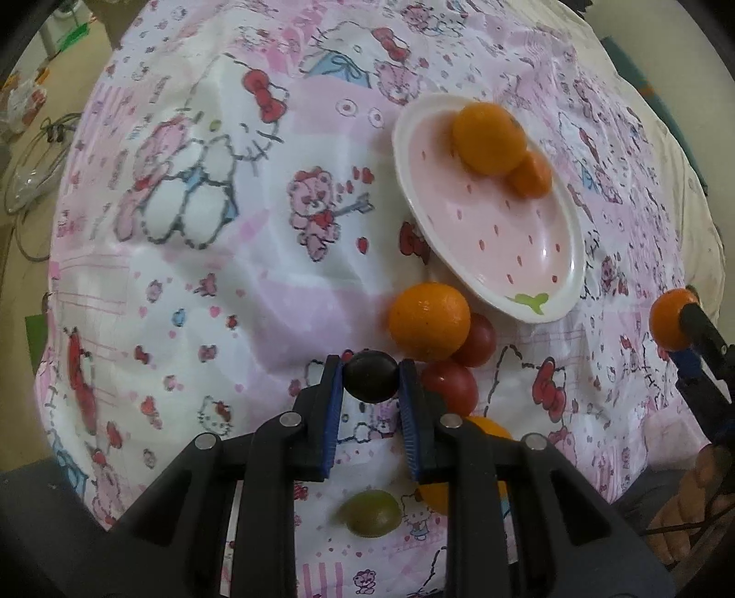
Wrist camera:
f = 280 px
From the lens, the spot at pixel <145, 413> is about 0.09 metres away.
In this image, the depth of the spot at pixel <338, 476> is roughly 0.13 metres.
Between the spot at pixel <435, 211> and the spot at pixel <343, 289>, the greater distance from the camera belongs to the spot at pixel <435, 211>.
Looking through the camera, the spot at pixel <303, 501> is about 0.12 metres away.
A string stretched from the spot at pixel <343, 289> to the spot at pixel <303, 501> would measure 0.12 metres.
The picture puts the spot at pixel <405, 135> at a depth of 0.16 metres.
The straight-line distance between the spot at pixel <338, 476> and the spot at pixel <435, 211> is 0.17 metres.
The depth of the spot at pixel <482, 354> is 0.16 metres.
